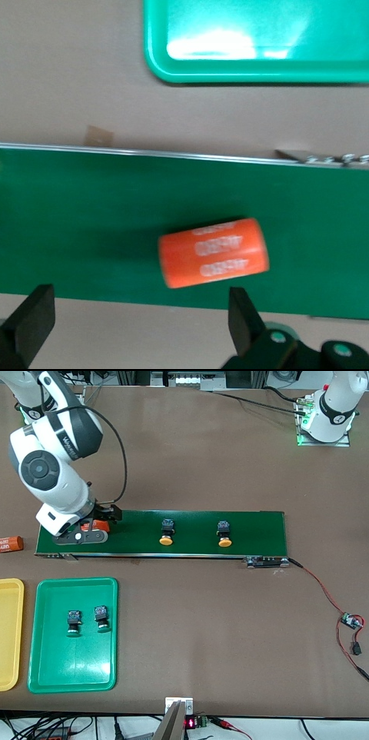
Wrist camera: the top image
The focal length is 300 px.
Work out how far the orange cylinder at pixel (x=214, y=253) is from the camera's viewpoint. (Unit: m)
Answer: 0.240 m.
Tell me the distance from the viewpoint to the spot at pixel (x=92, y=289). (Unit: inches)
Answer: 11.1 in.
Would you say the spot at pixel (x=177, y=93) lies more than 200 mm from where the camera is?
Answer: Yep.
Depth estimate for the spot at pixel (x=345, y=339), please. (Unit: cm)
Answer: 39.3 cm.
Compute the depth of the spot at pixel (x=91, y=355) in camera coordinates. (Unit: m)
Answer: 0.392 m.
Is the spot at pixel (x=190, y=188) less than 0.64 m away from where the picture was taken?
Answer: Yep.
